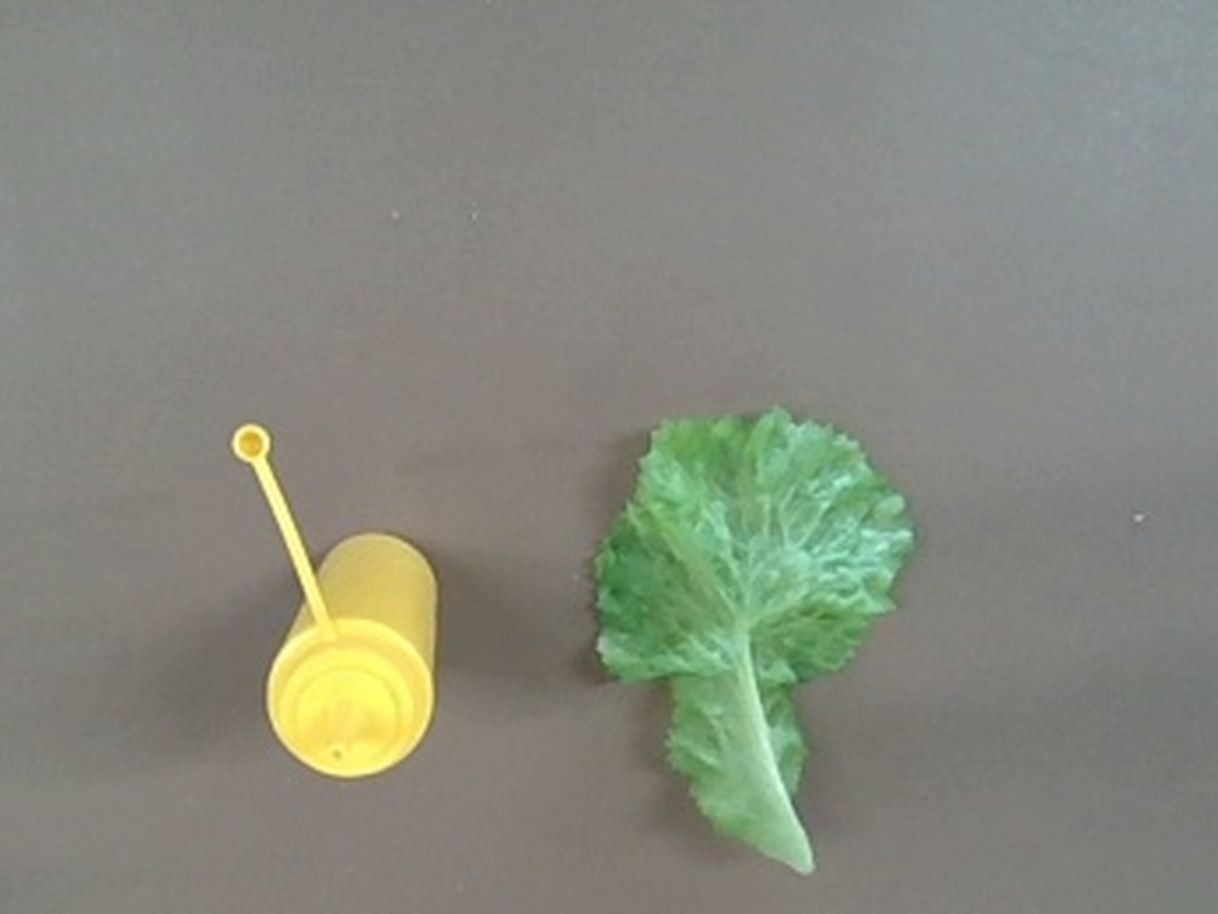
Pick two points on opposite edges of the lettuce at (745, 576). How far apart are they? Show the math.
Actual size ≈ 13.9 cm
Endpoints: (683, 776), (794, 422)
Size in the image = √((794 − 683)² + (776 − 422)²) = 371 px
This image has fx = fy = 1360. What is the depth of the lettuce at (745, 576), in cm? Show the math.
Depth = focal length × actual size ÷ size in the image = 1360 × 13.9 ÷ 371 = 51.0 cm
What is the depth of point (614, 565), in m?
0.518
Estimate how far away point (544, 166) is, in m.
0.484
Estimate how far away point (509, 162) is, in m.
0.483
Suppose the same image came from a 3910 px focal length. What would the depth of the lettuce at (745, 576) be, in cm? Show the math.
Depth = focal length × actual size ÷ size in the image = 3910 × 13.9 ÷ 371 = 146.5 cm
